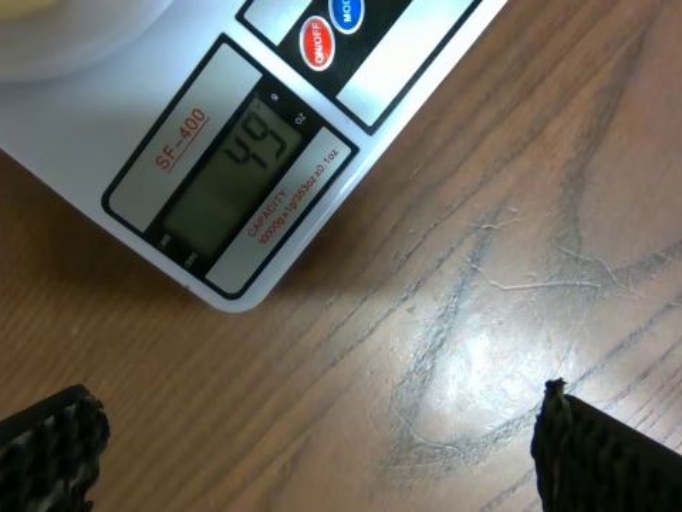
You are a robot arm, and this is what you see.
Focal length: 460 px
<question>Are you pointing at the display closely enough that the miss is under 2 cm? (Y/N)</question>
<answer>N.</answer>
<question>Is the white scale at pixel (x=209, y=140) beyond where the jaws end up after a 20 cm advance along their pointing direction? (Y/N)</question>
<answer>N.</answer>
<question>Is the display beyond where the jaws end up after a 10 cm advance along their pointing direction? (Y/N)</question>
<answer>N.</answer>
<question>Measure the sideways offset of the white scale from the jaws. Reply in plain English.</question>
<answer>Approximately 3.6 cm to the left.</answer>
